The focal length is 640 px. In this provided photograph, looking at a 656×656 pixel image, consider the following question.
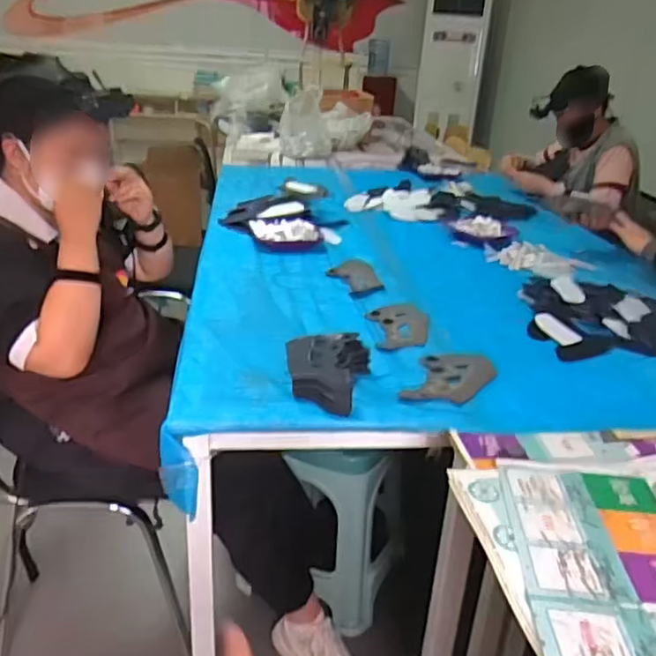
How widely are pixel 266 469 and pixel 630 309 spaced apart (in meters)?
0.774

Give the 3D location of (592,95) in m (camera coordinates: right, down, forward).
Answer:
(0.840, -0.739, 2.032)

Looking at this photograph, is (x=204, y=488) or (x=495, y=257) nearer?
(x=204, y=488)

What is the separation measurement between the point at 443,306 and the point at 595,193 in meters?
0.922

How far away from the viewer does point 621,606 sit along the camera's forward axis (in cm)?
64.3

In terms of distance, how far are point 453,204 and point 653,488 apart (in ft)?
3.912

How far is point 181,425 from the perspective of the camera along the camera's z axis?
906 millimetres

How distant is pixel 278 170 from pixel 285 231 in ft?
2.782

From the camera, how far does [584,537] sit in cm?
73.1

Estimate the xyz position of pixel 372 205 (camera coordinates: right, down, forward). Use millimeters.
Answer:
(135, -372, 1932)

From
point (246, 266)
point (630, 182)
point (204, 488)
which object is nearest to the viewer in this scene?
point (204, 488)

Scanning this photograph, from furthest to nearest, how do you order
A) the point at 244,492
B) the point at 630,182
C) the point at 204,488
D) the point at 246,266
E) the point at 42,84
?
the point at 630,182 > the point at 246,266 > the point at 244,492 > the point at 42,84 > the point at 204,488

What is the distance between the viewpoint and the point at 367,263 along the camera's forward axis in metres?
1.514

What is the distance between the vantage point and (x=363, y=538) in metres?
1.384

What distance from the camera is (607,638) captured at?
0.610 metres

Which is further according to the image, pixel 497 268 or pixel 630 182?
pixel 630 182

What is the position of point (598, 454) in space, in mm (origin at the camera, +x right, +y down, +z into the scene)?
(378, 177, 894)

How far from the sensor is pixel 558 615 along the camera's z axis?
24.96 inches

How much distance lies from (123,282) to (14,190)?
0.274 metres

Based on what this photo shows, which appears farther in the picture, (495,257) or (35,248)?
(495,257)

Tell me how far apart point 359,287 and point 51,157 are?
655 millimetres

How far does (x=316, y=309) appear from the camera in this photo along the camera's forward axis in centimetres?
130.1

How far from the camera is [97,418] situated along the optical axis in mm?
1180
